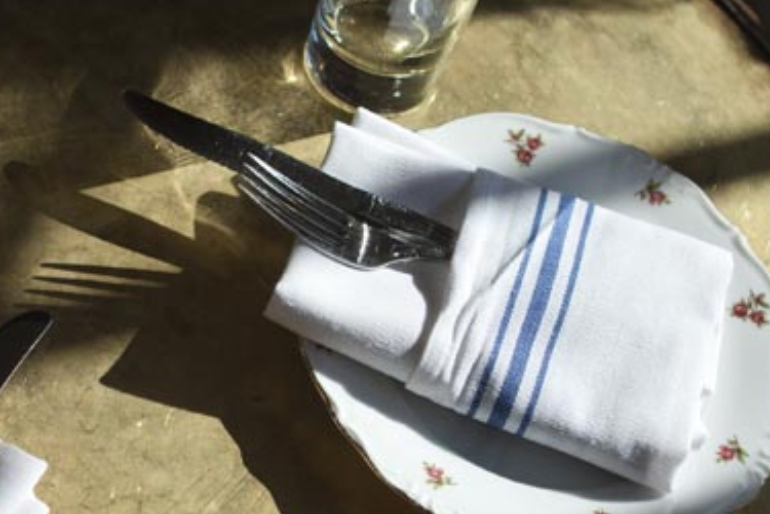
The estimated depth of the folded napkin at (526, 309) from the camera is 80.5 centimetres.
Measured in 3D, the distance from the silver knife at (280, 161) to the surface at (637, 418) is 15.3 centimetres.
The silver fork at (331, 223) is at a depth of 82.5 centimetres.
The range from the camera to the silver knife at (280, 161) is 84.4 centimetres.
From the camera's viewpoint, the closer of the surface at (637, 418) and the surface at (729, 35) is the surface at (637, 418).
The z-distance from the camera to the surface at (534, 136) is 88.0 centimetres.
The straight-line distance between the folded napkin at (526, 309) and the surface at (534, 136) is 9.9 centimetres.
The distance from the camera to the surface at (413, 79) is 88.9 centimetres.
